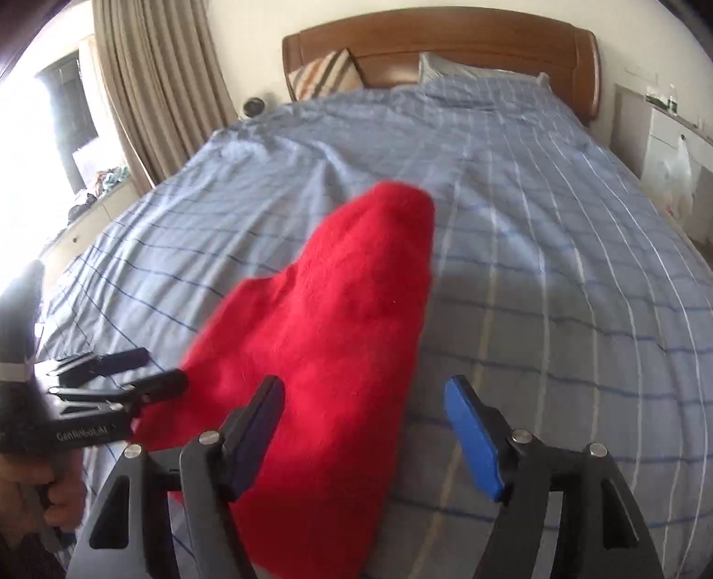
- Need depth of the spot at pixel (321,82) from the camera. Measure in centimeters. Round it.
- 124 cm
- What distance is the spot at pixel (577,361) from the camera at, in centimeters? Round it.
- 15 cm
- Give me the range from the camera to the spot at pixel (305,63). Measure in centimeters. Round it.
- 125 cm
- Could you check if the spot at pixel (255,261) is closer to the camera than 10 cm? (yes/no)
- no
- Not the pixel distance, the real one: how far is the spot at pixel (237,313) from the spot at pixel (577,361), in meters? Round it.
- 0.25 m
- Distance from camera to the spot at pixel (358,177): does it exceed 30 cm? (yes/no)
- yes
